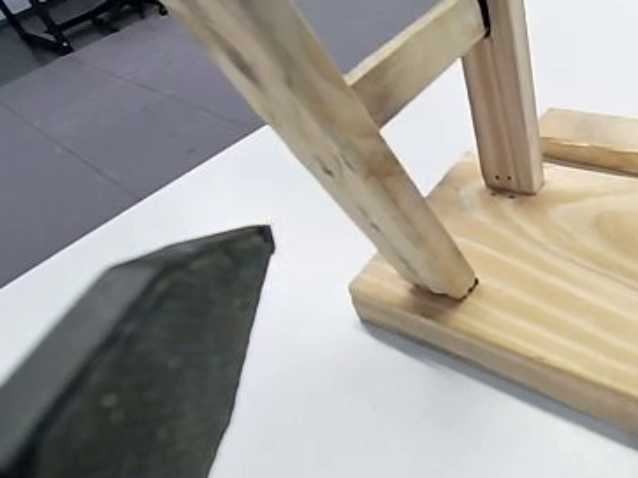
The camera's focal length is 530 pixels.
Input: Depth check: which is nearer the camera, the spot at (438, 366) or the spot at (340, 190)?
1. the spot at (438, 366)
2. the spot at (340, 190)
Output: 2. the spot at (340, 190)
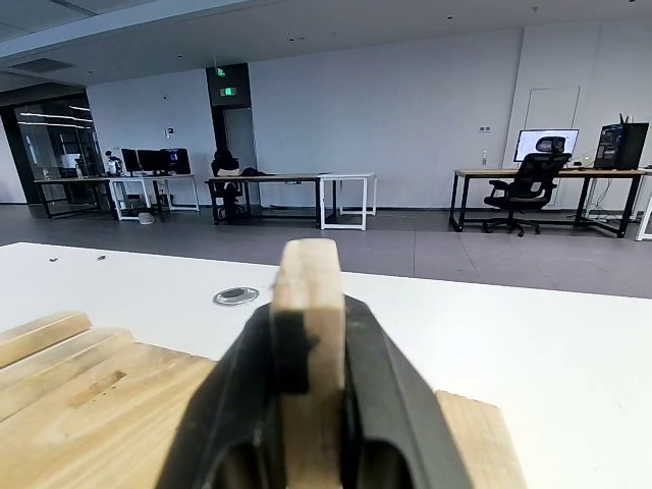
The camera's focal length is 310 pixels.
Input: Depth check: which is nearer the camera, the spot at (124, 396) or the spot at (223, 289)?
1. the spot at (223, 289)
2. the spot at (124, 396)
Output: 2. the spot at (124, 396)
